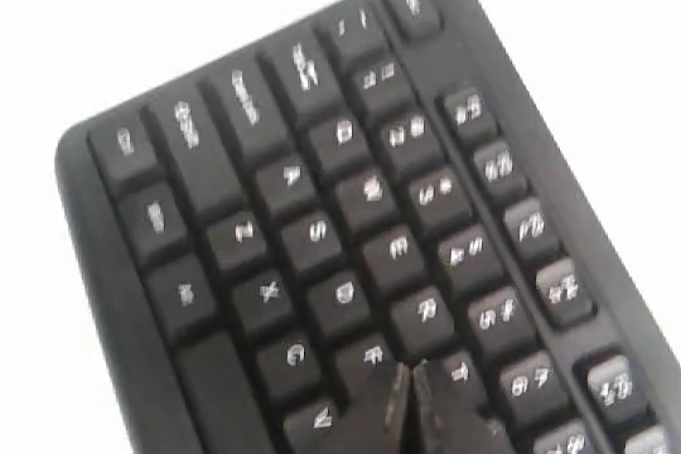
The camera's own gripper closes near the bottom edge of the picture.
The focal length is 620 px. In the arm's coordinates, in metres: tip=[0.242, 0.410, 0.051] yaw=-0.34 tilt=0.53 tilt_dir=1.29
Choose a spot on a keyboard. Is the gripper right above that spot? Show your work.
Keyboard: at (348, 197)
Going straight down, the gripper lands at: (411, 423)
Offset right in the image ≈ -0.019 m
Offset up in the image ≈ 0.062 m
Image right, in the arm's axes = (cos(yaw), sin(yaw)) = (cos(-0.34), sin(-0.34)) = (0.943, -0.333)
Image up, in the arm's axes = (-sin(yaw), cos(yaw)) = (0.333, 0.943)
Move = offset right · image right + offset up · image up = -0.019 · (0.943, -0.333) + 0.062 · (0.333, 0.943) = (0.003, 0.065) m
Target = tip + move = (0.242, 0.410) + (0.003, 0.065) = (0.245, 0.475) m
Distance to move = √(0.003² + 0.065²) = 0.065 m
Lined up (within 0.02 m)? 0.065 ≥ 0.02, so no
